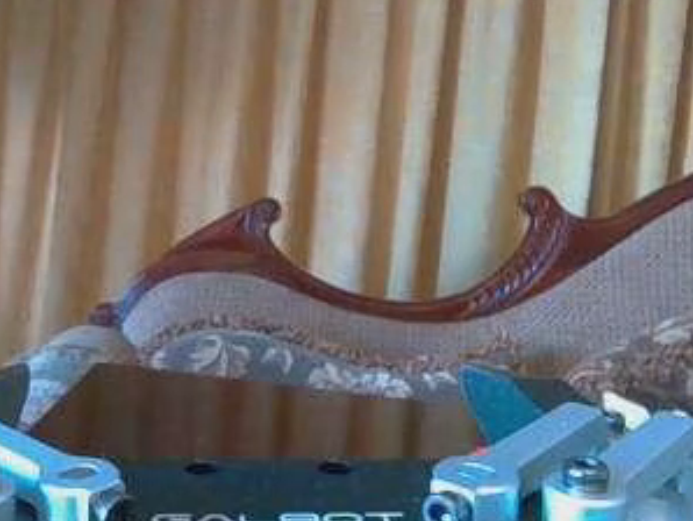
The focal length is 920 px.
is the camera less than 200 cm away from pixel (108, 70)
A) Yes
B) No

B) No

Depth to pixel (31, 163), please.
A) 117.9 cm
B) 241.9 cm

B) 241.9 cm

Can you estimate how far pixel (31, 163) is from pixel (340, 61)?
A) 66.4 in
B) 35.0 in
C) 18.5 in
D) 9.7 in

B) 35.0 in

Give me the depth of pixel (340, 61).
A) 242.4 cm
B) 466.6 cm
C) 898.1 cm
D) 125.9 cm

A) 242.4 cm

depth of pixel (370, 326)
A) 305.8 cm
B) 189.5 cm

B) 189.5 cm

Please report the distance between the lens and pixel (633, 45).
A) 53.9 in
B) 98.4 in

B) 98.4 in

